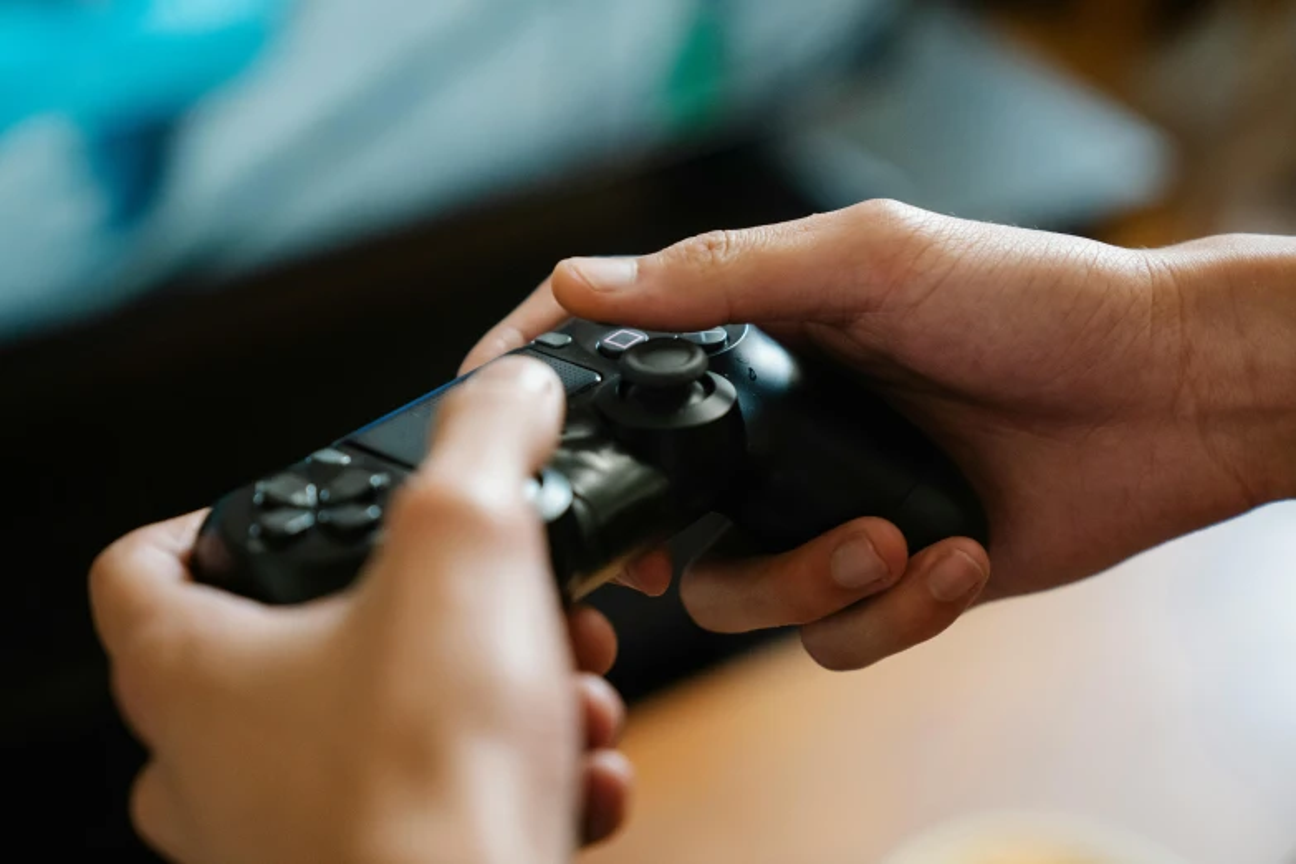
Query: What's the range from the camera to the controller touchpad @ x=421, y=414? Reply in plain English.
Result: Approximately 43.2 cm.
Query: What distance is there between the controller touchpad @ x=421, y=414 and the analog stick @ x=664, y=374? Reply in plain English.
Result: The distance is about 4.8 cm.
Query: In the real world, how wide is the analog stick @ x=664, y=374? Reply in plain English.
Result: About 1.7 cm across.
